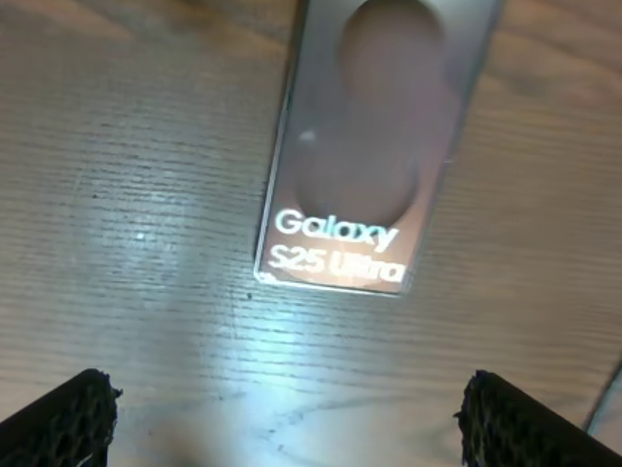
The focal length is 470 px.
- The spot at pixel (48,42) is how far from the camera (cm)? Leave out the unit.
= 17.6
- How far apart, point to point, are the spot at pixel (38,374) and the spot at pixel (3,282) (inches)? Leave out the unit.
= 2.3
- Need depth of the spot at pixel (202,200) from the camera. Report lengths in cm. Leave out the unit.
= 21.3
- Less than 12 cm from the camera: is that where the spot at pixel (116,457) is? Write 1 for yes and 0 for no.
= 0
